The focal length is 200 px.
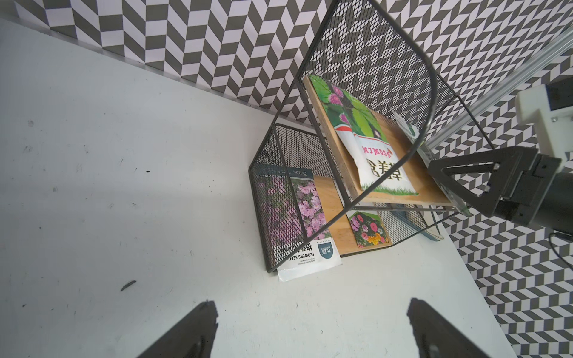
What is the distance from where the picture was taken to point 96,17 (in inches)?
10.98

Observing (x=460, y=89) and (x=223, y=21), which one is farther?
(x=460, y=89)

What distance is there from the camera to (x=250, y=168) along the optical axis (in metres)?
0.33

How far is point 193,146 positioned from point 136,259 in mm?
161

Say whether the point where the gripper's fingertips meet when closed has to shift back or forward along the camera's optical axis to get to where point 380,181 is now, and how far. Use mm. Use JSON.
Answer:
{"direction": "forward", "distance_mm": 45}

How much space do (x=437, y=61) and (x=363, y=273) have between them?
0.51 m

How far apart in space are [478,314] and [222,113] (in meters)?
0.77

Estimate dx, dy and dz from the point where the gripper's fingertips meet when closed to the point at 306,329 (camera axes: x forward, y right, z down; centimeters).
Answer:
(15.8, 0.7, 11.5)

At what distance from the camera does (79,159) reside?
21.0cm

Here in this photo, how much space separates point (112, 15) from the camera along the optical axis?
11.12 inches

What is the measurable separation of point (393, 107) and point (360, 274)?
449 mm

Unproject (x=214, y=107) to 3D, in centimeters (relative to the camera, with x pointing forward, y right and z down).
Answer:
(35.8, -15.3, -13.6)

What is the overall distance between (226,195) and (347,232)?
0.23m

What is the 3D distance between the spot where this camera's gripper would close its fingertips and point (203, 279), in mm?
166

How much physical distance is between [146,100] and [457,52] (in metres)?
0.67

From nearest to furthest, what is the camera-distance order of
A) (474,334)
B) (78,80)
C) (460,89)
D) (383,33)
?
(78,80), (383,33), (474,334), (460,89)

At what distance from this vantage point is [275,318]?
0.24 meters

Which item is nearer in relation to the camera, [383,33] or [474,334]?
[383,33]

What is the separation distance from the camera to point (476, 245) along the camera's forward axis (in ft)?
2.16

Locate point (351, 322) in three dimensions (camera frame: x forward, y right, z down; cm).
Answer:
(30.0, 7.6, 18.5)

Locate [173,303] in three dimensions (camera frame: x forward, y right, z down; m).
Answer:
(0.193, -0.123, 0.103)

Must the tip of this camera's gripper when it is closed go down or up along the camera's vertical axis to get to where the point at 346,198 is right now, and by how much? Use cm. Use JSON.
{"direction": "up", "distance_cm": 4.3}

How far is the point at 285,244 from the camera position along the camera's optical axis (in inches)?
9.31

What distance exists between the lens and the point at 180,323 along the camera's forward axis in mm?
73

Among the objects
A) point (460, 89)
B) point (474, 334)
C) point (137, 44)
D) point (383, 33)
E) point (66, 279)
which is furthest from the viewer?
point (460, 89)

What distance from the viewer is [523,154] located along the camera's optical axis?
190 millimetres

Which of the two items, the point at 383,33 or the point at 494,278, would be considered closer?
the point at 383,33
